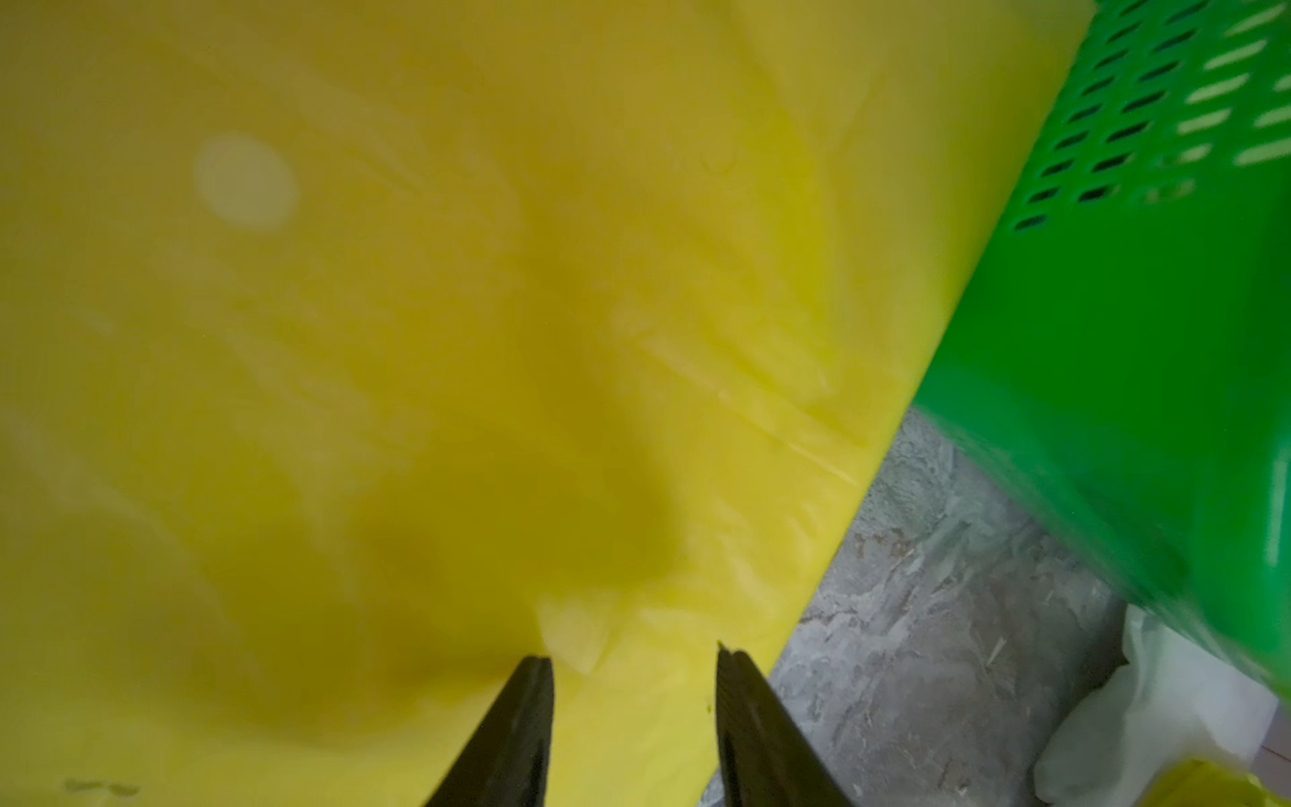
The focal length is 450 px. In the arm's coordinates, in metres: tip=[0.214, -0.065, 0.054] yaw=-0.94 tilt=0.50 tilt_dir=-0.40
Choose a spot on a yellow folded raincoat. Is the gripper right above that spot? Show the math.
Yellow folded raincoat: pixel (419, 280)
Spot straight below the gripper: (615, 627)
Error right in the image ≈ -0.034 m
Error up in the image ≈ 0.074 m
Image right, in the arm's axes = (cos(yaw), sin(yaw)) = (cos(-0.94), sin(-0.94)) = (0.590, -0.808)
Image up, in the arm's axes = (-sin(yaw), cos(yaw)) = (0.808, 0.590)
Move = error right × image right + error up × image up = -0.034 × (0.590, -0.808) + 0.074 × (0.808, 0.590) = (0.040, 0.071) m
New position = tip + move = (0.214, -0.065) + (0.040, 0.071) = (0.254, 0.006) m
Distance to move = √(0.040² + 0.071²) = 0.081 m
Lined up (within 0.02 m)? 0.081 ≥ 0.02, so no
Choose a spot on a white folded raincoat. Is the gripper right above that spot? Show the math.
White folded raincoat: pixel (1152, 713)
Spot straight below the gripper: (615, 627)
Error right in the image ≈ 0.354 m
Error up in the image ≈ -0.166 m
Image right, in the arm's axes = (cos(yaw), sin(yaw)) = (cos(-0.94), sin(-0.94)) = (0.590, -0.808)
Image up, in the arm's axes = (-sin(yaw), cos(yaw)) = (0.808, 0.590)
Move = error right × image right + error up × image up = 0.354 × (0.590, -0.808) + (-0.166) × (0.808, 0.590) = (0.075, -0.384) m
New position = tip + move = (0.214, -0.065) + (0.075, -0.384) = (0.289, -0.449) m
Distance to move = √(0.075² + (-0.384)²) = 0.391 m
Lined up (within 0.02 m)? 0.391 ≥ 0.02, so no
